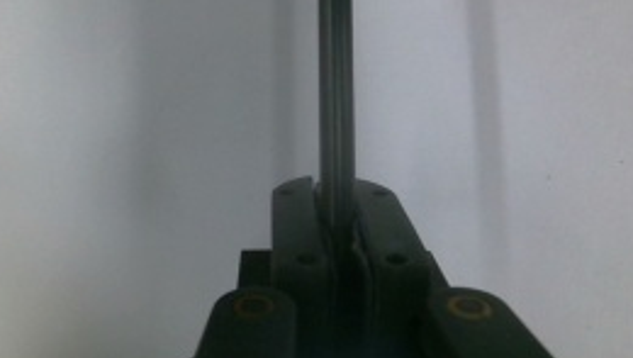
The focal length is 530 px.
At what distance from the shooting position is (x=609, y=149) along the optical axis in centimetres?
14.9

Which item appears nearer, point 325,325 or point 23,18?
point 325,325

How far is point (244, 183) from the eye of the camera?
6.10 inches

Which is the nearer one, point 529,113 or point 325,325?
point 325,325

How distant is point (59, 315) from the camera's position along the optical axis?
0.507ft

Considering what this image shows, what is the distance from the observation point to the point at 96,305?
0.154 m

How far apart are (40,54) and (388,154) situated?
0.113 meters

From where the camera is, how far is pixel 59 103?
0.160 meters

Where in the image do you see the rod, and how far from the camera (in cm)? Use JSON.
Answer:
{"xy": [334, 37], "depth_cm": 9.2}

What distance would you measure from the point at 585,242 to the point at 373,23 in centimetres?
8.5

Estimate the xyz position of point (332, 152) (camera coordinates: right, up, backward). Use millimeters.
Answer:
(3, 5, -92)

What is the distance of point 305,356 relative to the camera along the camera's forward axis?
0.074 m

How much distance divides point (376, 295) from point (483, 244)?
0.084 metres

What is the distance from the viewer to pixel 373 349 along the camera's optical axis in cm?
7.6

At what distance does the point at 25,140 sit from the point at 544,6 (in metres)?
0.159

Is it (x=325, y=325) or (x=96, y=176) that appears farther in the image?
(x=96, y=176)

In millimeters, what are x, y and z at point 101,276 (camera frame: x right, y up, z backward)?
(-65, -29, -155)

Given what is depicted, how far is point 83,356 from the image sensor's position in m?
0.153
